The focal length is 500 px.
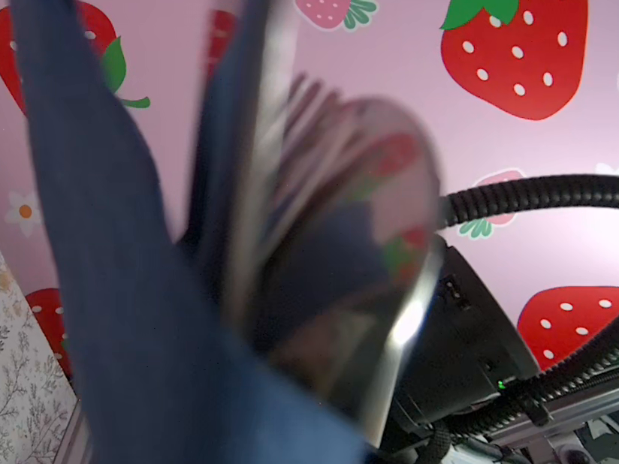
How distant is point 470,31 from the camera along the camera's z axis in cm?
67.0

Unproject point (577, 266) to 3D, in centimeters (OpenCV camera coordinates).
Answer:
(32.6, 3.6, 78.5)

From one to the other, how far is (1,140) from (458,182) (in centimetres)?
60.3

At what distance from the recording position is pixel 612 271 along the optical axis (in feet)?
2.607

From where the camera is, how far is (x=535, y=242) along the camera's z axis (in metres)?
0.766

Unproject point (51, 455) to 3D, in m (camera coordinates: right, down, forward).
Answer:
(-0.294, 0.242, 0.542)

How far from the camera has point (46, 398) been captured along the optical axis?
57.2 cm

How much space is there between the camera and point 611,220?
0.773 m

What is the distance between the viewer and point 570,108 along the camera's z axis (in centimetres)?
71.8

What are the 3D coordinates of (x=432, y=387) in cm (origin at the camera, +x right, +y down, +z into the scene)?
(4.4, 5.7, 22.8)

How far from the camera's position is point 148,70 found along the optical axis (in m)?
0.609

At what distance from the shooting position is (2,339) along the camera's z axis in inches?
20.41

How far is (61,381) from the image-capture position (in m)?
0.621
